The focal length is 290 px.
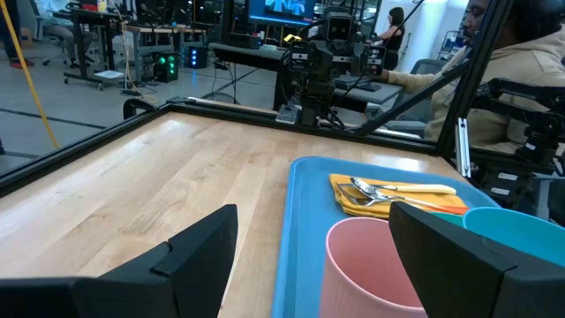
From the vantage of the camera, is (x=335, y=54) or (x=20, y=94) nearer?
(x=335, y=54)

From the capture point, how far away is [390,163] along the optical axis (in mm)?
632

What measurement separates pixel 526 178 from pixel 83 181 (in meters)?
0.960

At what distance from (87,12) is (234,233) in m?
4.617

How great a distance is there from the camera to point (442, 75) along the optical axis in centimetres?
66.5

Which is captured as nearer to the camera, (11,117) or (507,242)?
(507,242)

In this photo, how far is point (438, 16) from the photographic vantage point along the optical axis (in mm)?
3944

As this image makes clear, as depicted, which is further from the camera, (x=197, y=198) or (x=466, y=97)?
(x=466, y=97)

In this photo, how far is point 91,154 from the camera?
478 millimetres

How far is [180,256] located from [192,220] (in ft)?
1.024

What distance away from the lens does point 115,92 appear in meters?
3.768

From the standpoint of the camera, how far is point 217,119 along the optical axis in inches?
29.15

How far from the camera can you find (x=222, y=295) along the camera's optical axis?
90mm

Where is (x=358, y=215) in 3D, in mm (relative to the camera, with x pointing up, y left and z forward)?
(-80, -110, 423)

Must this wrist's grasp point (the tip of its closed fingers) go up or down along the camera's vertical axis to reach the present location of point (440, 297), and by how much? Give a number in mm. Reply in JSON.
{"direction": "down", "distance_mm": 18}

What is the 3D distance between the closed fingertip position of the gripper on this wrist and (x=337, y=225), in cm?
10.6

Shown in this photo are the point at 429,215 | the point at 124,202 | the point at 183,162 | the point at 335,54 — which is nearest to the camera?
the point at 429,215

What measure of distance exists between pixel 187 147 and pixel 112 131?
0.473 ft

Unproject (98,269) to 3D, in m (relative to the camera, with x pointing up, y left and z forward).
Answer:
(-0.104, 0.180, 0.273)

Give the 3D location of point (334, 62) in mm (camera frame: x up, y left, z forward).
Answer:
(196, -97, 562)

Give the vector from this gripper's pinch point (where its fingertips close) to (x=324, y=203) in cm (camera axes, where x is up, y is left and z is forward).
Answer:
(-4.6, -5.1, 33.4)

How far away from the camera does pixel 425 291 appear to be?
0.085m

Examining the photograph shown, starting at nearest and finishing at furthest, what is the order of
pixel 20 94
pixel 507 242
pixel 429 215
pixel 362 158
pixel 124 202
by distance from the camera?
pixel 429 215 < pixel 507 242 < pixel 124 202 < pixel 362 158 < pixel 20 94

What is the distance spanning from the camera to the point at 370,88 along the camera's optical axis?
1.121 meters

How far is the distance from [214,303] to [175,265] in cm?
2.8

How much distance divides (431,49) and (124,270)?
4.851 m

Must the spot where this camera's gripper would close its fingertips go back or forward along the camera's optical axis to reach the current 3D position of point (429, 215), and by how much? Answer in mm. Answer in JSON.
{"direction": "back", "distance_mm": 19}
